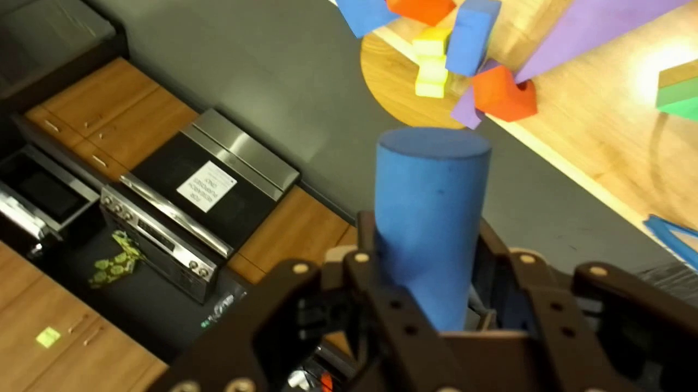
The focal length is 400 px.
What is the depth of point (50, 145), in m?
2.363
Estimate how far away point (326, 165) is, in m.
2.567
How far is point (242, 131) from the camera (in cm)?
278.6
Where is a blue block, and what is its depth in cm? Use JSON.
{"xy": [433, 217], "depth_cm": 13.0}
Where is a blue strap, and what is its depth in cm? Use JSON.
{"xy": [671, 234], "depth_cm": 36.4}
